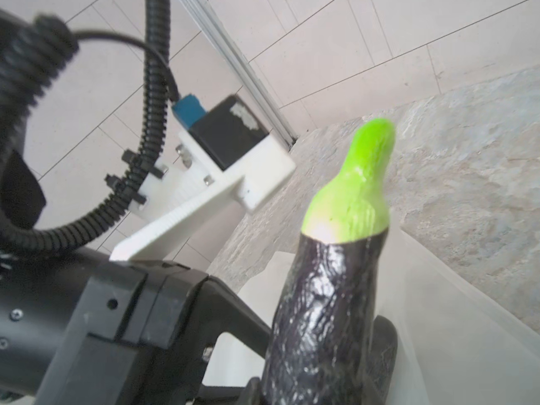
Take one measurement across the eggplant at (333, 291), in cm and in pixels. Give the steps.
True size ≈ 2.5 cm
Edges: (284, 286), (374, 296)
Size in pixels = √((374 − 284)² + (296 − 286)²) = 91 px
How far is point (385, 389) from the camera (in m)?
0.226
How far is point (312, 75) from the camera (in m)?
0.611
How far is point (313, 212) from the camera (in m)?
0.078
